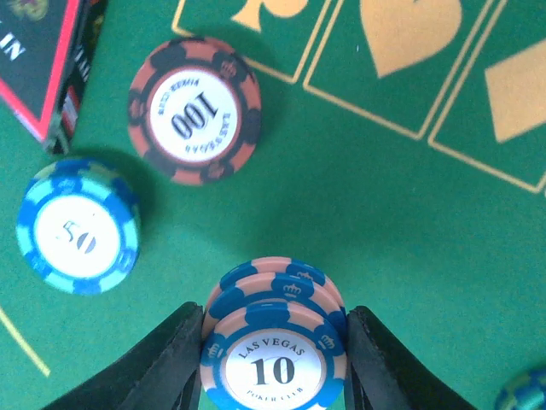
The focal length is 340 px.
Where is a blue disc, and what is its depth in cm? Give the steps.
Position in the image: (274, 356)
Edge pixels: (201, 356), (345, 356)
Span in pixels = 345 − 201 = 144 px
True span ≈ 3.8 cm
Distance = focal length × true span ÷ span in pixels = 340 × 3.8 ÷ 144 = 9.0 cm
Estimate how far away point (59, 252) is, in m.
0.109
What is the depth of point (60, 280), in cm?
11.1
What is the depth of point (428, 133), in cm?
10.9
